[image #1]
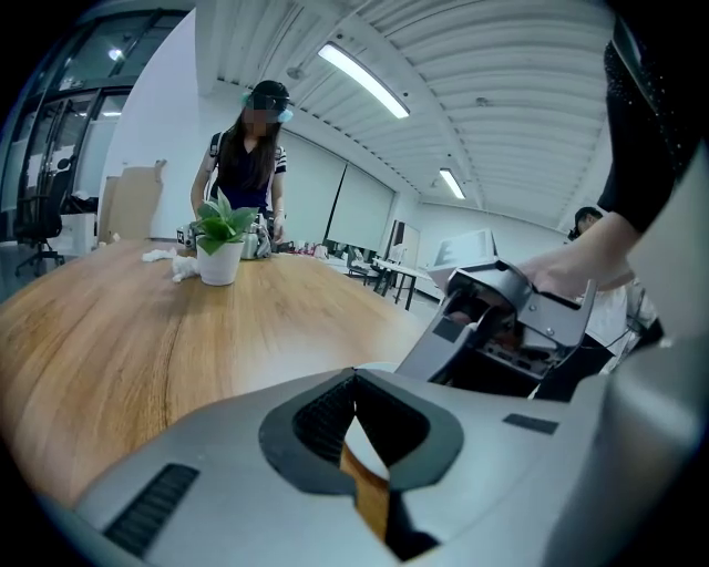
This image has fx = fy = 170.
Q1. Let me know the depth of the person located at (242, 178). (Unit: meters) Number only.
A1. 0.64

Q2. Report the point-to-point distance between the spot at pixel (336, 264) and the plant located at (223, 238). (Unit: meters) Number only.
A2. 3.23

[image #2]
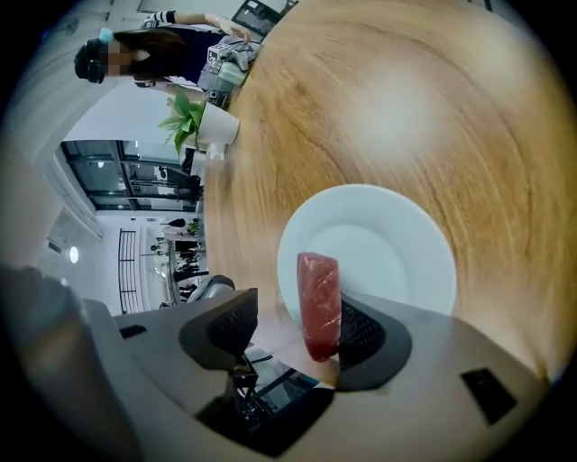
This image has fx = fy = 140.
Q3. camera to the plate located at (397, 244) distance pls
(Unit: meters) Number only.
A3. 0.08

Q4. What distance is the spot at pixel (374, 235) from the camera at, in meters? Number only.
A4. 0.09

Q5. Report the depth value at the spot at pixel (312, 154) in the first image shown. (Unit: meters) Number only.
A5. 2.67

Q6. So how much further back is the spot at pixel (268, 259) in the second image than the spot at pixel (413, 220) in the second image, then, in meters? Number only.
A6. 0.13

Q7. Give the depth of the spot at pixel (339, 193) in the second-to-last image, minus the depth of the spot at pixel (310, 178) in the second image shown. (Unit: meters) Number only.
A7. 3.19

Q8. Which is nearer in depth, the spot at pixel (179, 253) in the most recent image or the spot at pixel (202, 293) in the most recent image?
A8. spot at pixel (202, 293) in the most recent image

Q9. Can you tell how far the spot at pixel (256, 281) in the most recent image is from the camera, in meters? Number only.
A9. 0.23

